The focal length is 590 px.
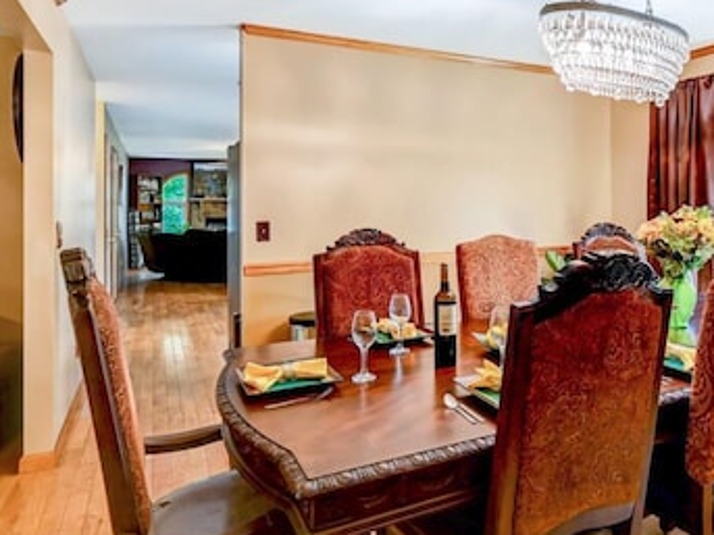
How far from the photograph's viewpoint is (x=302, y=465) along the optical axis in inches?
51.8

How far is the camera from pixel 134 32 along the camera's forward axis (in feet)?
12.7

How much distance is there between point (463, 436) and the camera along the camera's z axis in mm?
1430

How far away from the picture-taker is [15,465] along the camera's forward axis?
3.37 metres

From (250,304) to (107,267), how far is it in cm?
378

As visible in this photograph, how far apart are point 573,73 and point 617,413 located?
1.58 metres

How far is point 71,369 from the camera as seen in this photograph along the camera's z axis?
13.5 feet

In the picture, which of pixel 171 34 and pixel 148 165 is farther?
pixel 148 165

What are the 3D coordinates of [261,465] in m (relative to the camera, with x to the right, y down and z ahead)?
(-0.21, 0.44, 1.44)

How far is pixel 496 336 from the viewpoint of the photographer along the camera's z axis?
2.07 m

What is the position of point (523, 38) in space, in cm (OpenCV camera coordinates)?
(114, -156, 377)

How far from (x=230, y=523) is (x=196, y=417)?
7.95 ft

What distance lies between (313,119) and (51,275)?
5.65 ft

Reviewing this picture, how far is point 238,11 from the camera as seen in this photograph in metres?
3.40

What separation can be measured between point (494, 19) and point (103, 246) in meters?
4.83

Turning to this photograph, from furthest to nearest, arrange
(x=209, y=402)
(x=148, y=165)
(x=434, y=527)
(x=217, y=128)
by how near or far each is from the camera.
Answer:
(x=148, y=165) → (x=217, y=128) → (x=209, y=402) → (x=434, y=527)

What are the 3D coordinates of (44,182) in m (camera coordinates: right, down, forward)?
(-1.54, -0.45, 3.16)

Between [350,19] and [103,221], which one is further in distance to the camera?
[103,221]

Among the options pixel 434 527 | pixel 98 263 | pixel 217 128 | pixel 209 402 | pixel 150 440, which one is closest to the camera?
pixel 434 527

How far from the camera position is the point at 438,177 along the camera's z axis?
4249 mm

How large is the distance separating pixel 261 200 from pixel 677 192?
2.90 metres

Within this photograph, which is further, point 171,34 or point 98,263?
point 98,263

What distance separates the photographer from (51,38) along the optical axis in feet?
10.1
